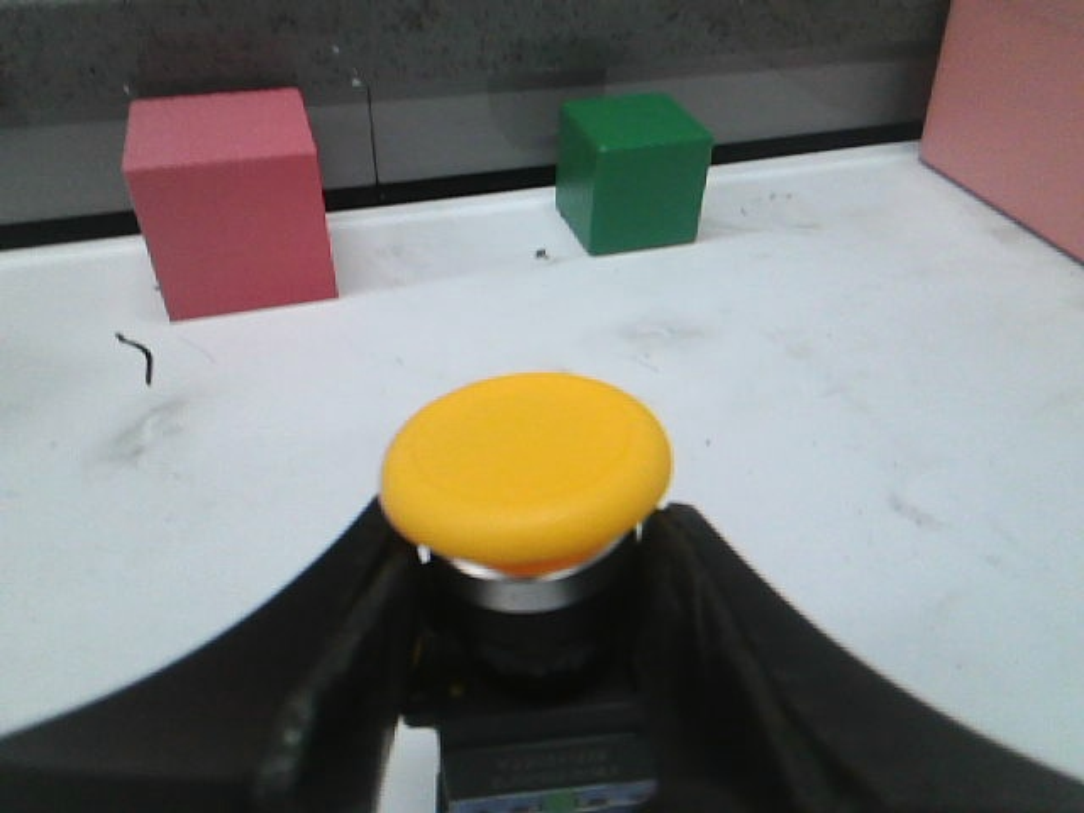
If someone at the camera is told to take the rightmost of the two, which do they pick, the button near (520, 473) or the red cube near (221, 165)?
the button
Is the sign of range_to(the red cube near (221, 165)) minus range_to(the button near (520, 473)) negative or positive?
positive
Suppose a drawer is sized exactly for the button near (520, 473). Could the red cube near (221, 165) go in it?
no
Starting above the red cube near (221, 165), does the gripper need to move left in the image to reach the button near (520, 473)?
no
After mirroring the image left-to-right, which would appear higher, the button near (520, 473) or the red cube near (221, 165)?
the red cube
